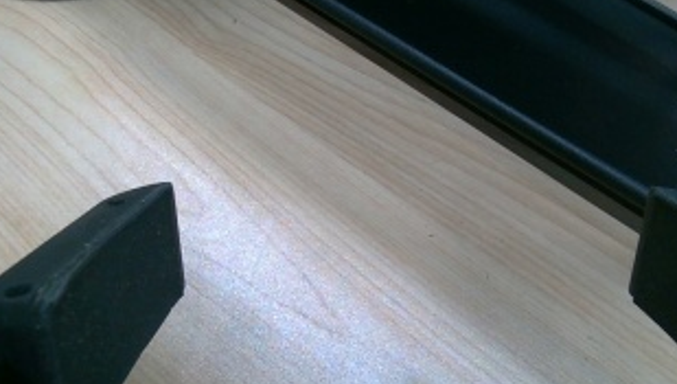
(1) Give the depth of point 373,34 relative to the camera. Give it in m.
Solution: It's 0.17 m away.
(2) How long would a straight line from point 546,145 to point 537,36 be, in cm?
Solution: ~7 cm
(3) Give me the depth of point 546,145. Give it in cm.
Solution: Close to 15 cm.
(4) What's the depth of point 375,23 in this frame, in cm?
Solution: Approximately 17 cm.
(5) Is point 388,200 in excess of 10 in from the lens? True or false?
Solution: false
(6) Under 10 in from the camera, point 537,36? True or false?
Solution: true
